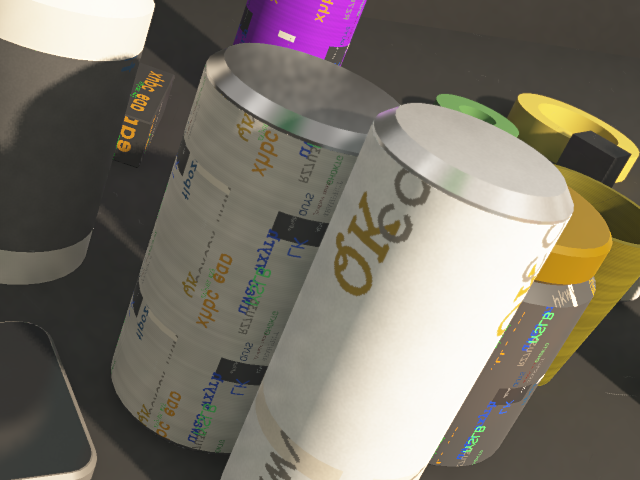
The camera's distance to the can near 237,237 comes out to twenty-four centimetres.
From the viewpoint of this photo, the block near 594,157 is sixty-five centimetres away.
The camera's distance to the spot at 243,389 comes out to twenty-six centimetres.
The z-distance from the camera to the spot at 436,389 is twenty-one centimetres.
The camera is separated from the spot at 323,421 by twenty-two centimetres.
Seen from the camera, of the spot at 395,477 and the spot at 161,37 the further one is the spot at 161,37.
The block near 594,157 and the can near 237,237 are forty-seven centimetres apart.
